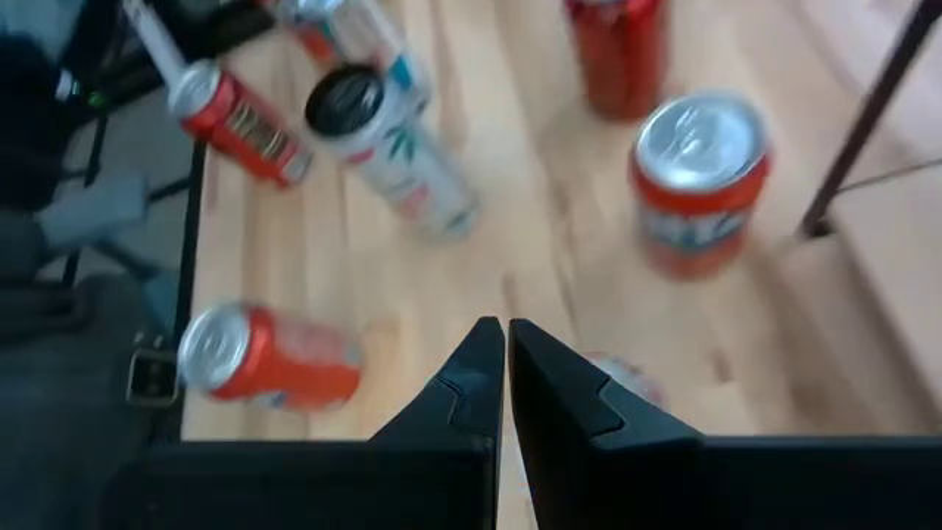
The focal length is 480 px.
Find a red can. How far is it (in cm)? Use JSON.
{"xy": [701, 164], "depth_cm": 21.8}
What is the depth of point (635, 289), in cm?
32.9
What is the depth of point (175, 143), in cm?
63.8
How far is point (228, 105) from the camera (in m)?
0.399
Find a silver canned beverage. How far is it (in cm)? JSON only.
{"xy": [364, 124], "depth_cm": 26.5}
